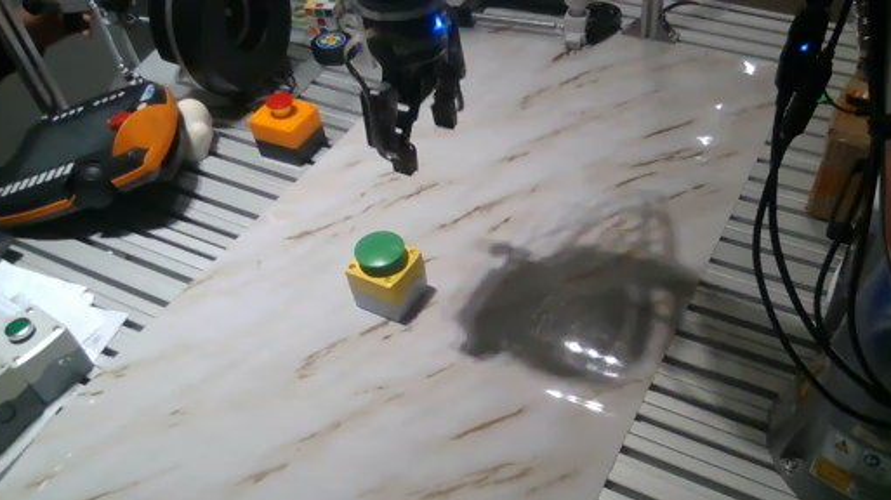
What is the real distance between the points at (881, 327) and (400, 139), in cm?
47.3
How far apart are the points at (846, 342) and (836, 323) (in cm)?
2.4
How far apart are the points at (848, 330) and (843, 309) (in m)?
0.023
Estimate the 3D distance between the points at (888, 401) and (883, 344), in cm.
4.9
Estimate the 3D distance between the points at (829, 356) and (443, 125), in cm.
46.2
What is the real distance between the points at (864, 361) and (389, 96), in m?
0.482
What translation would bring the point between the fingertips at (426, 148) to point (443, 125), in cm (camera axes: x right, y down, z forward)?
1.6, -3.0, 2.4
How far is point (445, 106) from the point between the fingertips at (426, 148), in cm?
4.9
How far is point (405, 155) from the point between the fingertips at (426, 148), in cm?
5.5
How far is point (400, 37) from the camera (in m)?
0.714
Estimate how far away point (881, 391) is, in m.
0.679
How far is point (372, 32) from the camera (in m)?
0.724
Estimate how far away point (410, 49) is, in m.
0.723
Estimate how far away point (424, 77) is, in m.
0.764
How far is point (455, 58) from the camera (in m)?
0.822
